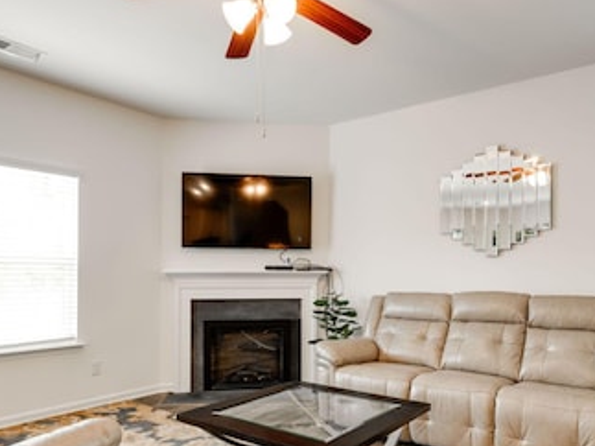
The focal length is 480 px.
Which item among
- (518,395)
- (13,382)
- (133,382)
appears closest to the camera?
(518,395)

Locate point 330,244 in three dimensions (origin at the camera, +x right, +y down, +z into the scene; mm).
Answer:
(353, 239, 4926)

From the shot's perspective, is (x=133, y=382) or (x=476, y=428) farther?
(x=133, y=382)

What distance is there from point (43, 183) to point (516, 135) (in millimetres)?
3791

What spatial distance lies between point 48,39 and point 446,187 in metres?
3.15

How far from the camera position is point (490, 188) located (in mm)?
3927

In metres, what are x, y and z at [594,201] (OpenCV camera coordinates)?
(2.18, -0.14, 3.47)

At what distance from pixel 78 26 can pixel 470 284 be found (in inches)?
133

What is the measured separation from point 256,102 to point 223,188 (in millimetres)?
877

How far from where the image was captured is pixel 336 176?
4959 mm

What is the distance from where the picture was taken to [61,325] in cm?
396

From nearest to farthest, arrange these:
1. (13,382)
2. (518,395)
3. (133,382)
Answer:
(518,395) < (13,382) < (133,382)

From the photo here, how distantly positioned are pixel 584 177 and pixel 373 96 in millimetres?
1795

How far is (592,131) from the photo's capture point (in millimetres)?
3519

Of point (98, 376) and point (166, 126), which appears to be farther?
point (166, 126)

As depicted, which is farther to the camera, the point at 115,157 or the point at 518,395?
the point at 115,157

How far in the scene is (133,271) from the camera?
4.44 metres

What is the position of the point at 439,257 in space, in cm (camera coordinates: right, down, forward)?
(126, 32, 419)

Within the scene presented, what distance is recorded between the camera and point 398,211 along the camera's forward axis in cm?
450

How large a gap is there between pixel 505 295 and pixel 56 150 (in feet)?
12.1

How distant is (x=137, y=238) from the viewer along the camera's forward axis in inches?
177

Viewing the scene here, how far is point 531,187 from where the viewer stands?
373cm

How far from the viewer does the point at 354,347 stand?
141 inches
